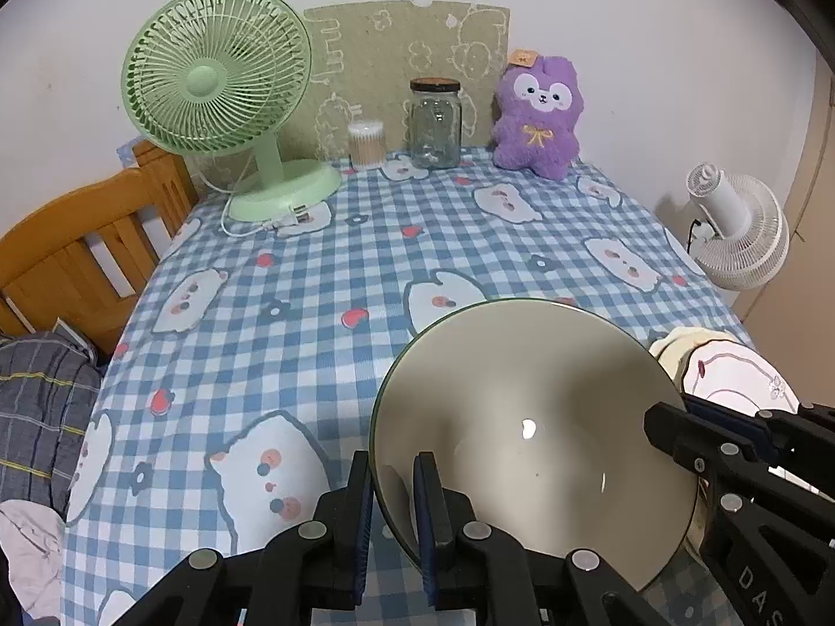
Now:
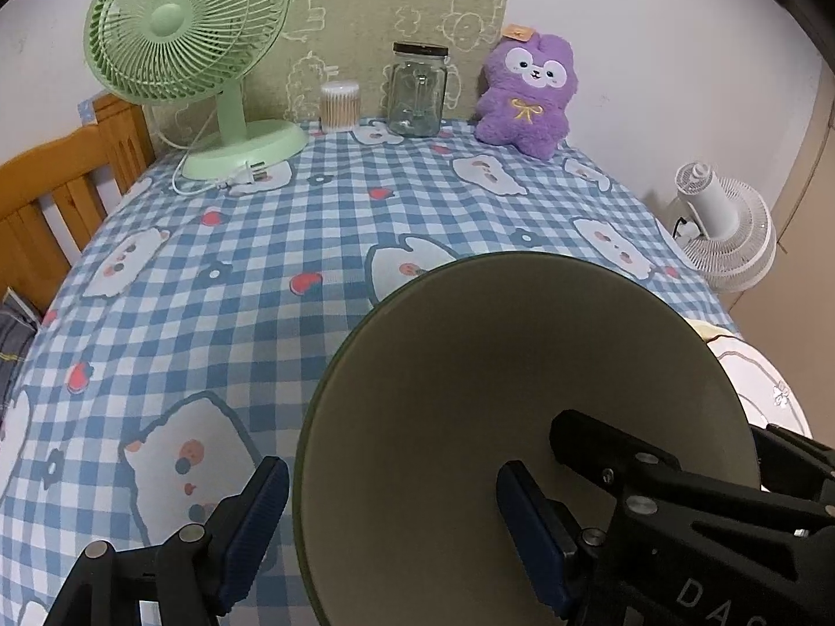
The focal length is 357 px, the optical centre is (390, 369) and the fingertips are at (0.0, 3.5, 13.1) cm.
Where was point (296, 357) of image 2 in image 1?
[352, 380]
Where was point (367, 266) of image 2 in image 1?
[404, 300]
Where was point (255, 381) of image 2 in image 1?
[320, 400]
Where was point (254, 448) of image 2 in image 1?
[323, 453]
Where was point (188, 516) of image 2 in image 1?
[270, 508]
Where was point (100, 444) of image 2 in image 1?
[187, 456]
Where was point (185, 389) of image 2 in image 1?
[261, 408]
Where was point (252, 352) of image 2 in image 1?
[316, 377]
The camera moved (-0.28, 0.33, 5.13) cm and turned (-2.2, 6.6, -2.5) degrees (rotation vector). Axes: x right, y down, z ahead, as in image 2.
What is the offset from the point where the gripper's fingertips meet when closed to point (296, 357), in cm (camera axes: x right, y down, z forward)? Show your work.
In image 1: (352, 380)
Lens distortion: too large to triangulate
Depth by eye ~ 20.0 cm
Right of the camera = (x - centre x) * depth / focal length = (296 - 390) * 20.0 / 357 = -5.3 cm
Down from the camera = (y - centre y) * depth / focal length = (357 - 369) * 20.0 / 357 = -0.7 cm
Offset = (right, down, depth) - fingertips = (-5.3, -0.7, 20.0) - (0.0, 3.5, 13.1) = (-5.3, -4.2, 6.9) cm
Is that point where the fingertips would close? no
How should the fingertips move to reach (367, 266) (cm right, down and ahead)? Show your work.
In image 1: (404, 300)
Lens distortion: too large to triangulate
Depth by eye ~ 24.8 cm
Right of the camera ~ -1.7 cm
Down from the camera ~ -7.4 cm
Offset = (right, down, depth) - fingertips = (-1.7, -7.4, 24.8) - (0.0, 3.5, 13.1) = (-1.7, -10.9, 11.7) cm
Is that point where the fingertips would close? no
